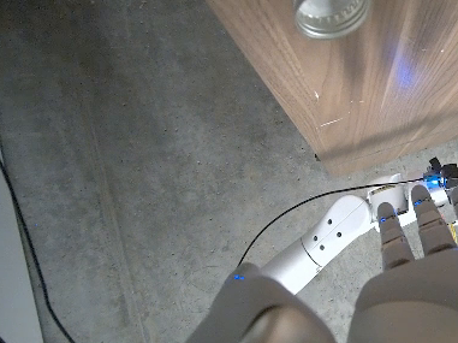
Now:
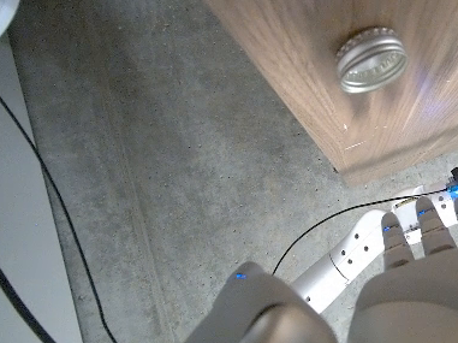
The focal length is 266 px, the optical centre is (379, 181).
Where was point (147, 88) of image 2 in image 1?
[120, 67]
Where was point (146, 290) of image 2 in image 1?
[113, 279]
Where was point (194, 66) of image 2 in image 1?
[172, 47]
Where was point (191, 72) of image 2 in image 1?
[169, 53]
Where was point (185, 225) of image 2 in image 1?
[158, 212]
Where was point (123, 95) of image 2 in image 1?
[94, 73]
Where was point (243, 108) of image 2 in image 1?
[224, 93]
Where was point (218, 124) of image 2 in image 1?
[196, 108]
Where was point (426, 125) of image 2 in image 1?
[405, 107]
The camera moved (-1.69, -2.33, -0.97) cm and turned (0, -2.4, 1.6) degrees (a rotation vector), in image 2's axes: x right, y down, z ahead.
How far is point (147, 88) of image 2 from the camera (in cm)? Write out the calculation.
In image 1: (120, 67)
Lens distortion: small, but non-square pixels can throw off triangulation
Depth ≈ 85.7 cm
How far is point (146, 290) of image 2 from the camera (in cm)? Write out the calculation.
In image 1: (113, 279)
Lens distortion: small, but non-square pixels can throw off triangulation
Depth ≈ 82.7 cm
